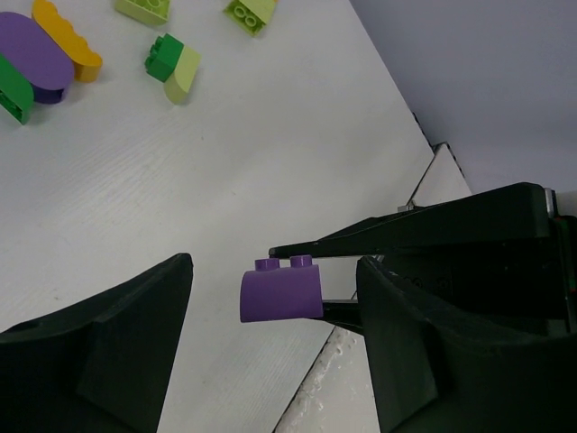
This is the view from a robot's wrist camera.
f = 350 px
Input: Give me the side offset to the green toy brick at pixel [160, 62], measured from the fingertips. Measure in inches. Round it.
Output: left: 4
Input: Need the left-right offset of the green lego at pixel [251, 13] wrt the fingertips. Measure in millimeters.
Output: left: 36
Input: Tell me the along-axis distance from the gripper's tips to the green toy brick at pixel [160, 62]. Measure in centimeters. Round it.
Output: 24
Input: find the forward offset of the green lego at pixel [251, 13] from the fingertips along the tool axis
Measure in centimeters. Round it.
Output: 37
